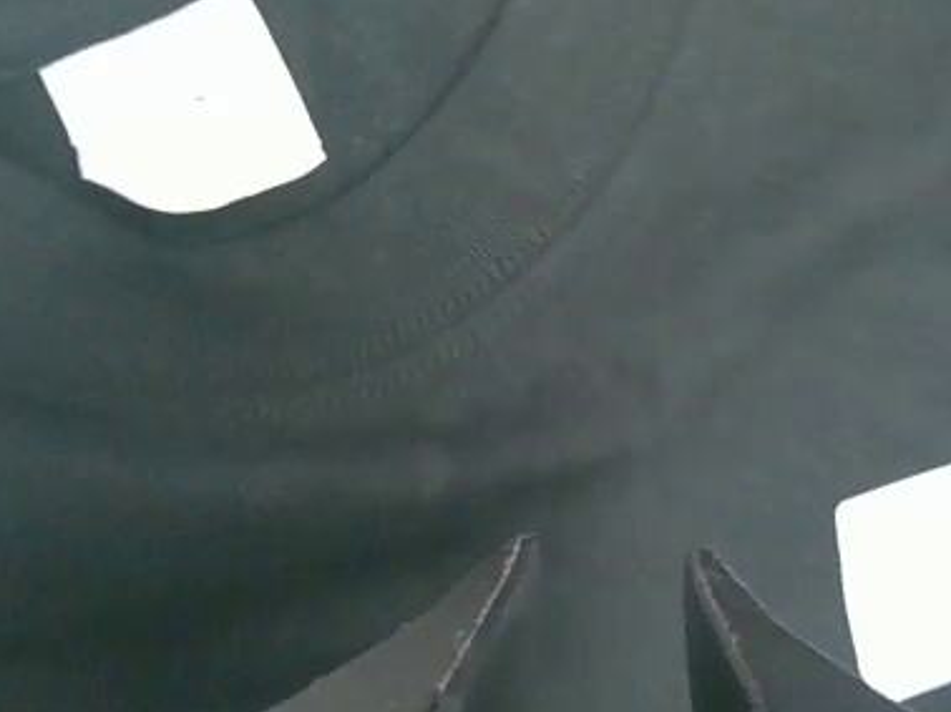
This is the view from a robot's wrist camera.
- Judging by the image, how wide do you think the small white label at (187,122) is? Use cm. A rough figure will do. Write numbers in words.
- Three centimetres
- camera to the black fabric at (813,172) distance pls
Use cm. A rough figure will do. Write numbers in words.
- Sixteen centimetres
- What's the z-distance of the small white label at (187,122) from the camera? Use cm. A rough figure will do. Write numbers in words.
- Fourteen centimetres
